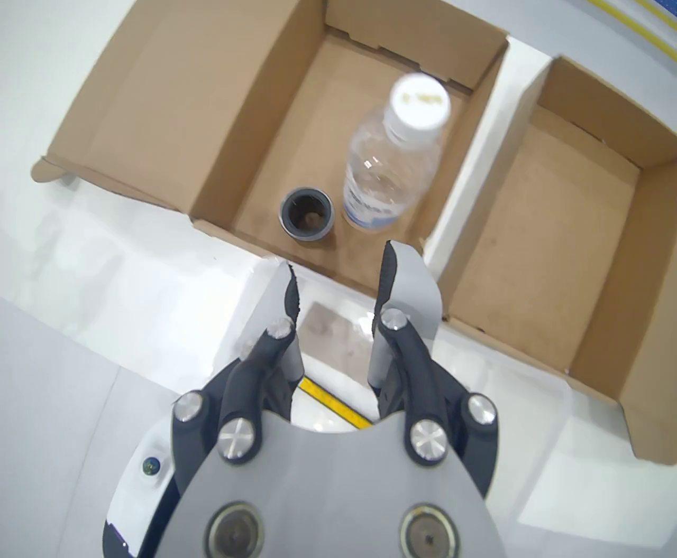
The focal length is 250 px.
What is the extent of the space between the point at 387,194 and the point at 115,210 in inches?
13.20

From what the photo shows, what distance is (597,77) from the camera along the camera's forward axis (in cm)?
24.5

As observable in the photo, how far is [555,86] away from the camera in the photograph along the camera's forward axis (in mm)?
275

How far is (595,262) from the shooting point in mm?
304

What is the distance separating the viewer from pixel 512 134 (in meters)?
0.266

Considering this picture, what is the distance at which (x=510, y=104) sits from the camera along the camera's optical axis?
0.309 metres

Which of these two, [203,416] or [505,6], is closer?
[203,416]

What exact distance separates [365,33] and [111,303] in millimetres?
448

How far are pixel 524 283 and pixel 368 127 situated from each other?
10.77 inches

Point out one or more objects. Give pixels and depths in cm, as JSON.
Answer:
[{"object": "box", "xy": [317, 132], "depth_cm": 30.4}]

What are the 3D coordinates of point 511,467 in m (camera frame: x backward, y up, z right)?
(-0.296, -0.245, 0.216)

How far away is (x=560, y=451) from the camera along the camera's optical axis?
0.976ft

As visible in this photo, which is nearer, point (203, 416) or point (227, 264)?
point (203, 416)

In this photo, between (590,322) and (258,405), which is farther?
(590,322)

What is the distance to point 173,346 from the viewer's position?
11.66 inches

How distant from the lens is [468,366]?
11.74 inches

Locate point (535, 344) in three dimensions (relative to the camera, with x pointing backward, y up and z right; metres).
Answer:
(-0.299, -0.091, 0.241)

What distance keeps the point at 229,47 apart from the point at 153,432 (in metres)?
0.896
